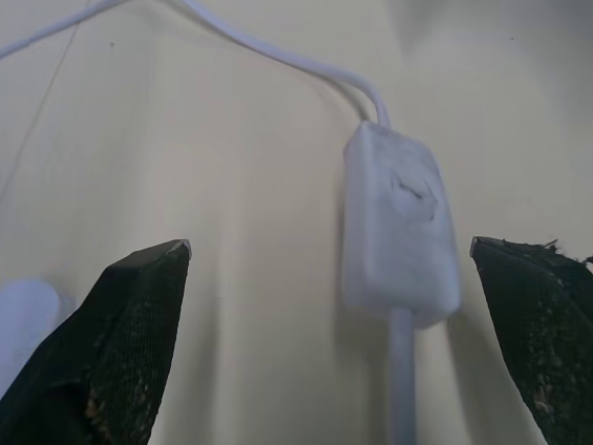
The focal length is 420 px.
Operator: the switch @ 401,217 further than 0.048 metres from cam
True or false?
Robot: true
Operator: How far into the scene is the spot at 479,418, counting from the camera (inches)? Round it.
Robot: 4 inches
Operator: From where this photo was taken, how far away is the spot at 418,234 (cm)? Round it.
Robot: 10 centimetres
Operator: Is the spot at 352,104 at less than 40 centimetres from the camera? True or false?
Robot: true
